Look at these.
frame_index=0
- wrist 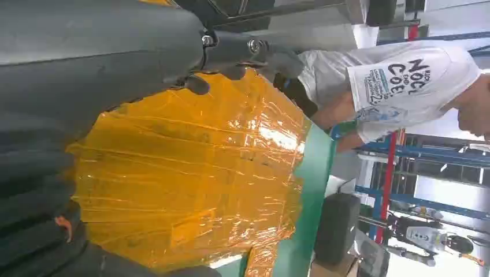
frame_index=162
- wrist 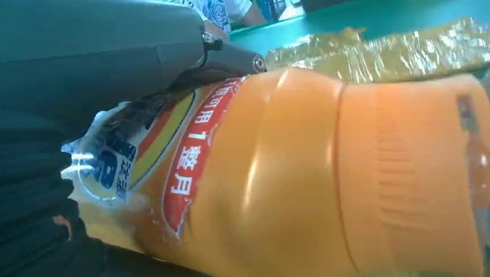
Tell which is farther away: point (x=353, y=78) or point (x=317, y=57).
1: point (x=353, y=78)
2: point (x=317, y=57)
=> 2
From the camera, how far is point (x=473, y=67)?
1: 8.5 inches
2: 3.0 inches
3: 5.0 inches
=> 1
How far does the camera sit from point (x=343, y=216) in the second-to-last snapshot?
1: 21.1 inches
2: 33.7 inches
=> 2
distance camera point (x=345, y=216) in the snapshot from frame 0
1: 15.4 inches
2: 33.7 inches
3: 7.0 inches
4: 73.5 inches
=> 2
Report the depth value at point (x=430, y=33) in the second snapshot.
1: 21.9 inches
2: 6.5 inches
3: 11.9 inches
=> 3
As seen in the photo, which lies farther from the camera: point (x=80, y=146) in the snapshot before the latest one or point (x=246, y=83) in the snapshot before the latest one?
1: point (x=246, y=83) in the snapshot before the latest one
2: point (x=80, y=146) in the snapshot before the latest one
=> 1
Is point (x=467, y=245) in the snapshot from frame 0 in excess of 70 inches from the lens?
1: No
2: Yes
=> 2
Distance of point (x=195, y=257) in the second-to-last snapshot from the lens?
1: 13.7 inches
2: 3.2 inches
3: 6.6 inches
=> 1
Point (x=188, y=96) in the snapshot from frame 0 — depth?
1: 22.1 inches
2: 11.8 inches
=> 2
